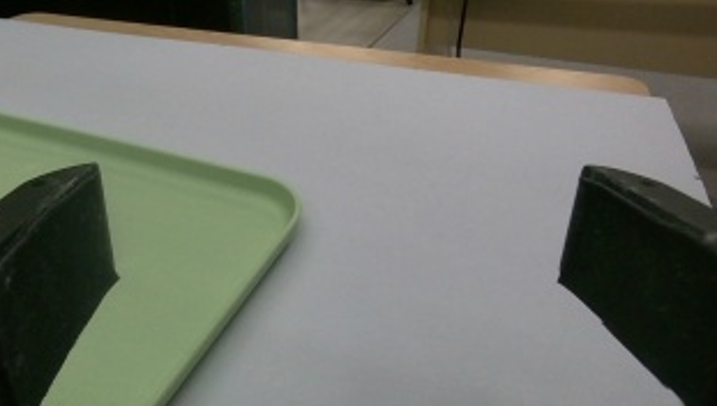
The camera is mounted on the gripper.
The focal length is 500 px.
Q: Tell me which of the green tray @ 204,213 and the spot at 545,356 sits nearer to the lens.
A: the spot at 545,356
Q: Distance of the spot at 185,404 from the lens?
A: 178mm
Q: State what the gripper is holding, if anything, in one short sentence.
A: The gripper is open and holding nothing between its jaws.
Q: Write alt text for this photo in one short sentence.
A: An open pair of dark gripper jaws over a white-topped table with a green tray on the left.
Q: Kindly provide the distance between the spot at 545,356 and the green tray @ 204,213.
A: 176mm
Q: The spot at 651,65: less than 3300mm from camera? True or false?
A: true
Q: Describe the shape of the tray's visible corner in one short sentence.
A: The tray's visible corner is rounded.
